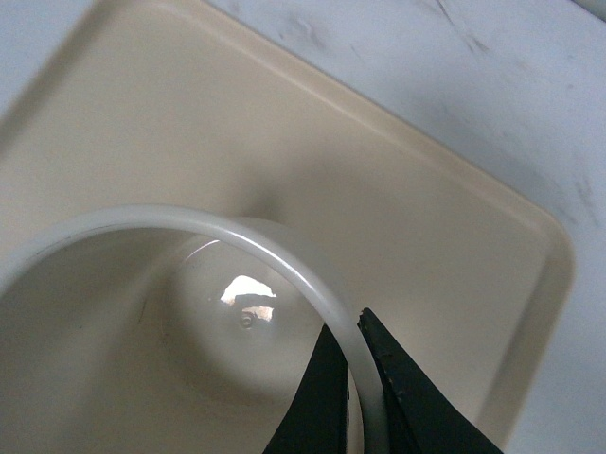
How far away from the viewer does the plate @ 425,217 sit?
~22 cm
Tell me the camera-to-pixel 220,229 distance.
~7 cm
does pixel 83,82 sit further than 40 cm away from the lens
no
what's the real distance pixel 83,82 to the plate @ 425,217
~20 cm
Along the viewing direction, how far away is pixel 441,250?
~21 cm
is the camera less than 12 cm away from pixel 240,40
no
